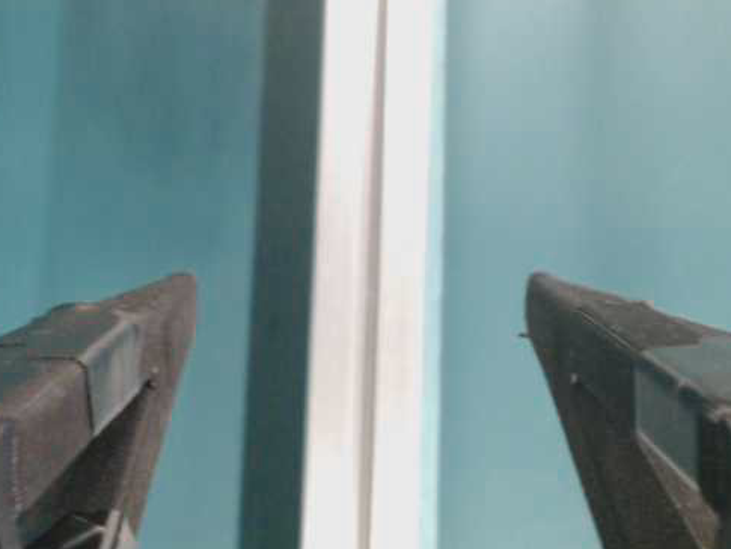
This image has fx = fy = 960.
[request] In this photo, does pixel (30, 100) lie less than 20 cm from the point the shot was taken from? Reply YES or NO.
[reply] NO
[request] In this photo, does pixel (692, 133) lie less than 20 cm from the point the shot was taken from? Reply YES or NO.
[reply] NO
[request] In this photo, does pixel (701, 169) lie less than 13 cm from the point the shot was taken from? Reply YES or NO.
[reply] NO
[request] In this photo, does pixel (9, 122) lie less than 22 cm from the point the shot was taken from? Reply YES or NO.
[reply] NO
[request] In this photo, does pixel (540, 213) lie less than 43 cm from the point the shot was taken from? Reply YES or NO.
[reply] YES
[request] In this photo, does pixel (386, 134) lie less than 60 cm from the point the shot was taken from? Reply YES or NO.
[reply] YES
